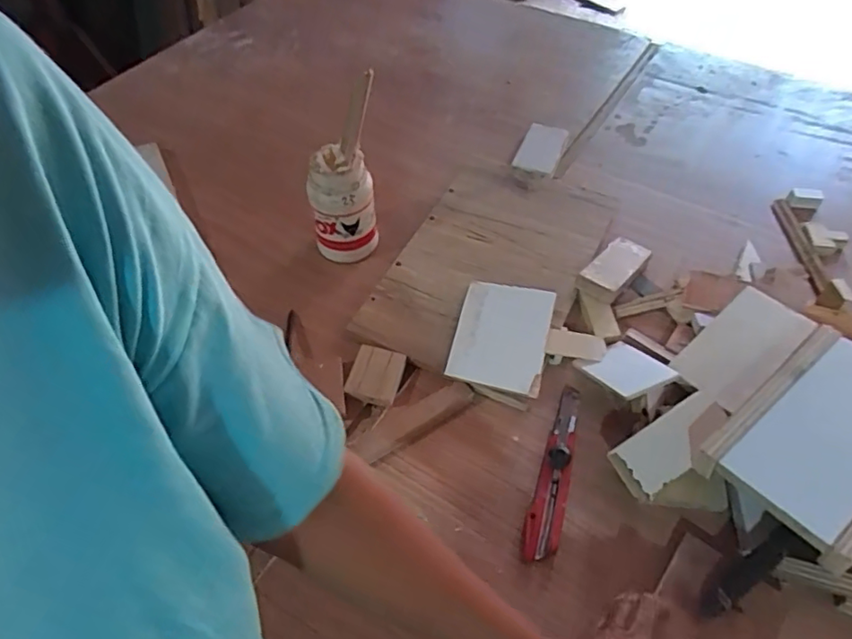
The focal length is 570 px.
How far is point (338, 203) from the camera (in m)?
0.681
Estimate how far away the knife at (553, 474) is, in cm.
56.6
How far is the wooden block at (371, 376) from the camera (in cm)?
62.5
